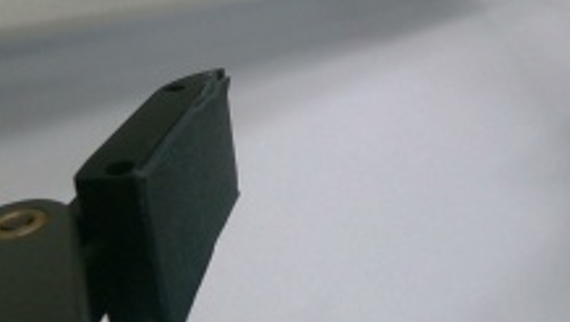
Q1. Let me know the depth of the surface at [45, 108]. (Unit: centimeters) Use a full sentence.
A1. The estimated depth of the surface at [45, 108] from the camera is 25.0 cm.

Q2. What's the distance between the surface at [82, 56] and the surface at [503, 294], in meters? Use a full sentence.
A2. The surface at [503, 294] lies at a distance from the surface at [82, 56] of about 0.242 m.

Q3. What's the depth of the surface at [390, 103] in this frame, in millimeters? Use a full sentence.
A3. Along the camera's viewing axis, the surface at [390, 103] is 334 mm out.

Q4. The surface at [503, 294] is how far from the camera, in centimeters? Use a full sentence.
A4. The surface at [503, 294] appears at a camera distance of 29.9 cm.

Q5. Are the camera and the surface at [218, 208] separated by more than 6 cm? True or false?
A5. true

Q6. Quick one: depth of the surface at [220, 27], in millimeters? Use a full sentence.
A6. In this image, the depth of the surface at [220, 27] is roughly 308 mm.

